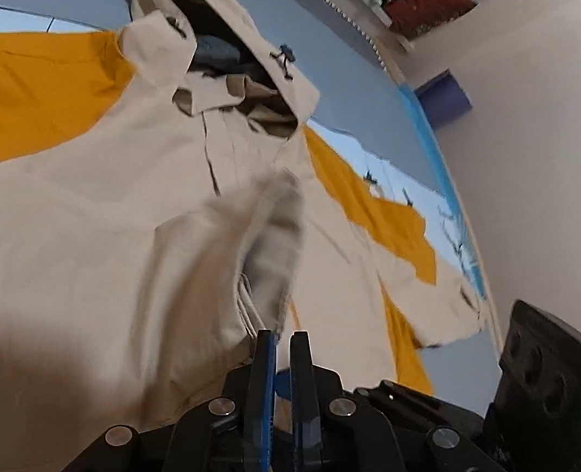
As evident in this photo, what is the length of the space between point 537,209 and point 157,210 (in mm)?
1345

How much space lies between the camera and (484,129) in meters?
1.214

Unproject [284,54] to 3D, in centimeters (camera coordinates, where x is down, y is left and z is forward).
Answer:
(-19.8, 0.6, 32.7)

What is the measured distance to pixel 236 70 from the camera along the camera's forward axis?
337 millimetres

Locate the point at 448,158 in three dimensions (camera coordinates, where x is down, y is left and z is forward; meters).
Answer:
(-0.347, -0.695, 1.342)

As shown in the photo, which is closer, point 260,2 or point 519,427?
point 519,427

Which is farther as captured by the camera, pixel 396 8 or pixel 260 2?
pixel 396 8

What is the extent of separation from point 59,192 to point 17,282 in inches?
2.46

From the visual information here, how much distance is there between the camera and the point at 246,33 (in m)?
0.324

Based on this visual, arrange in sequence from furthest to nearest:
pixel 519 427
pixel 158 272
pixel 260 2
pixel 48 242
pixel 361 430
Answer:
1. pixel 260 2
2. pixel 158 272
3. pixel 48 242
4. pixel 519 427
5. pixel 361 430

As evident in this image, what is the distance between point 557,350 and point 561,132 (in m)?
1.429

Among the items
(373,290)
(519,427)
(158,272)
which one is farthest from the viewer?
(373,290)

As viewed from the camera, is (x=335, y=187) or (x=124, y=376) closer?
(x=124, y=376)

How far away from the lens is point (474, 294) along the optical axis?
795 mm

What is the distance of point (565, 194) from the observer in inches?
37.95

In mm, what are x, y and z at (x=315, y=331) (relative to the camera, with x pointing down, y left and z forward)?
(90, -24, 308)

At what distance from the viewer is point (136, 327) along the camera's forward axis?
18.2 centimetres

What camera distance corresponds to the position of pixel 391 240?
0.506 metres

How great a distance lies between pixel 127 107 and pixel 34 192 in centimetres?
10.3

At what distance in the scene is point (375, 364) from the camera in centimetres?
35.8

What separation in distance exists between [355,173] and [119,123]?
1.212 feet

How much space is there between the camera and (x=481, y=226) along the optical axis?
3.971 ft

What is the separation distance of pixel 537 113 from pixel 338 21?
0.886 m
